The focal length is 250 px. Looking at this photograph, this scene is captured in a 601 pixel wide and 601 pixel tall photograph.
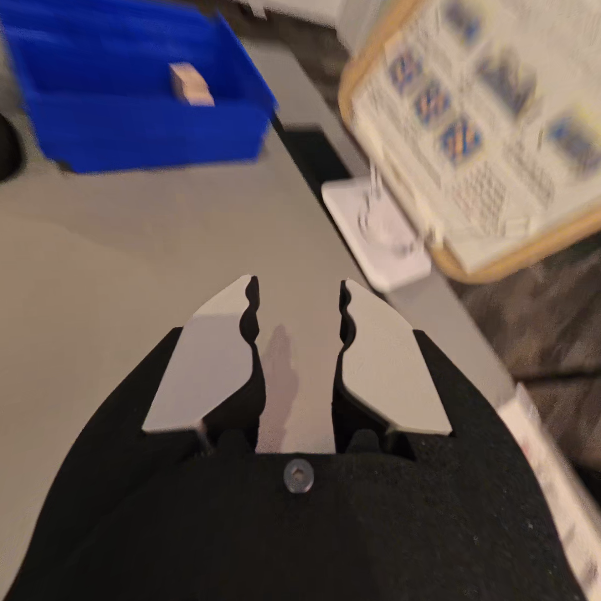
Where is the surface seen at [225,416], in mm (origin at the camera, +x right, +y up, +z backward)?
(-19, -30, -64)

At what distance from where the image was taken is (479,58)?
10.33 inches

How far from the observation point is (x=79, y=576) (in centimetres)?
3.7

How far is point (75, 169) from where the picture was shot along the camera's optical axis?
0.323 m

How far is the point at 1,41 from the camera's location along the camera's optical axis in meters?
0.370

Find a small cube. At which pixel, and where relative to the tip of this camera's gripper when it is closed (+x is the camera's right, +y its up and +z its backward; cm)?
(192, 84), offset (-17.6, 34.1, -26.8)

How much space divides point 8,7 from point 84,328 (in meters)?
0.408

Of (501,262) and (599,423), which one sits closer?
(501,262)

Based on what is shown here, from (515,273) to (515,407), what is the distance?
207.4 centimetres

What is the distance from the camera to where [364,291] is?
0.372 ft

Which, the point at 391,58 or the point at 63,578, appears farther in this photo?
the point at 391,58

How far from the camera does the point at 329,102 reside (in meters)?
2.060

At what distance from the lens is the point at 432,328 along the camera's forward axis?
437 millimetres

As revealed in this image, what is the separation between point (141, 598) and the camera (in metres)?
0.036

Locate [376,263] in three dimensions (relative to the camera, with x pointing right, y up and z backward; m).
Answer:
(0.134, 0.067, -0.448)

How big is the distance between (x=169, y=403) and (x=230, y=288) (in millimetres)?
58

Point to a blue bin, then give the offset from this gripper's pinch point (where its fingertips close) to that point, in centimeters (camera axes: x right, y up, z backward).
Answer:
(146, 136), offset (-19.8, 20.2, -18.3)

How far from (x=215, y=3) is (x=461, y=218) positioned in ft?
10.080
